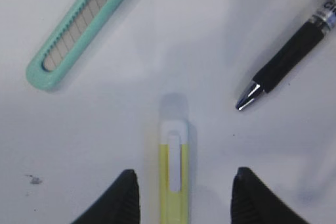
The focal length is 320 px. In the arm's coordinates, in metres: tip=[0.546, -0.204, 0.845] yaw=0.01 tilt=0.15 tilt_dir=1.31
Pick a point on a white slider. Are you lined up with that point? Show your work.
White slider: pixel (174, 169)
Where the gripper would land: (179, 139)
Error right in the picture ≈ -0.002 m
Error up in the picture ≈ -0.015 m
Picture right, in the arm's axes = (cos(yaw), sin(yaw)) = (cos(0.01), sin(0.01)) = (1.000, 0.010)
Picture up, in the arm's axes = (-sin(yaw), cos(yaw)) = (-0.010, 1.000)
Move = error right × picture right + error up × picture up = -0.002 × (1.000, 0.010) + (-0.015) × (-0.010, 1.000) = (-0.002, -0.015) m
New position = tip + move = (0.546, -0.204) + (-0.002, -0.015) = (0.544, -0.219) m
Length of the move = √((-0.002)² + (-0.015)²) = 0.015 m
Lined up (within 0.02 m)? 0.015 < 0.02, so yes
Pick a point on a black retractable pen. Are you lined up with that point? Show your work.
Black retractable pen: pixel (288, 60)
Where the gripper would land: (179, 139)
Error right in the picture ≈ 0.054 m
Error up in the picture ≈ 0.038 m
Picture right, in the arm's axes = (cos(yaw), sin(yaw)) = (cos(0.01), sin(0.01)) = (1.000, 0.010)
Picture up, in the arm's axes = (-sin(yaw), cos(yaw)) = (-0.010, 1.000)
Move = error right × picture right + error up × picture up = 0.054 × (1.000, 0.010) + 0.038 × (-0.010, 1.000) = (0.054, 0.039) m
New position = tip + move = (0.546, -0.204) + (0.054, 0.039) = (0.600, -0.165) m
Length of the move = √(0.054² + 0.039²) = 0.067 m
Lined up (within 0.02 m)? 0.067 ≥ 0.02, so no
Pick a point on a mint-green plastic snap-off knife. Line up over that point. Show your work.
Mint-green plastic snap-off knife: pixel (84, 21)
Where the gripper would land: (179, 139)
Error right in the picture ≈ -0.043 m
Error up in the picture ≈ 0.056 m
Picture right, in the arm's axes = (cos(yaw), sin(yaw)) = (cos(0.01), sin(0.01)) = (1.000, 0.010)
Picture up, in the arm's axes = (-sin(yaw), cos(yaw)) = (-0.010, 1.000)
Move = error right × picture right + error up × picture up = -0.043 × (1.000, 0.010) + 0.056 × (-0.010, 1.000) = (-0.044, 0.056) m
New position = tip + move = (0.546, -0.204) + (-0.044, 0.056) = (0.502, -0.148) m
Length of the move = √((-0.044)² + 0.056²) = 0.071 m
Lined up already (within 0.02 m)? 0.071 ≥ 0.02, so no
